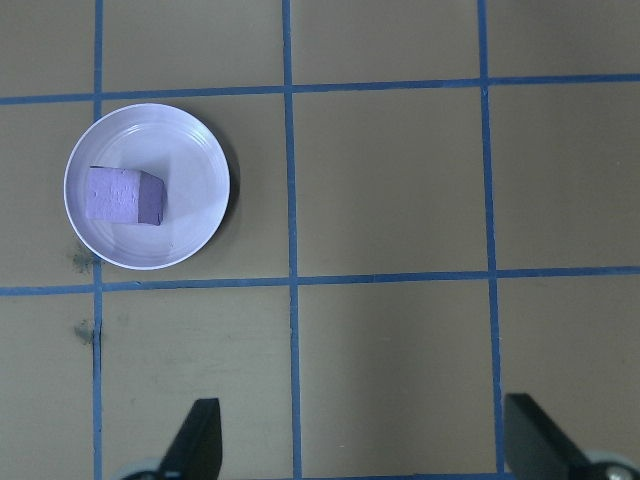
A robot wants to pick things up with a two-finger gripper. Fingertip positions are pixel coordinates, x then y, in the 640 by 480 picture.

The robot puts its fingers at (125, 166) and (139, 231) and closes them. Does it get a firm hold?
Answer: Yes

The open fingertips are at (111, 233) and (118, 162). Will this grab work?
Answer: Yes

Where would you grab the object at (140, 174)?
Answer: [[124, 164], [126, 233]]

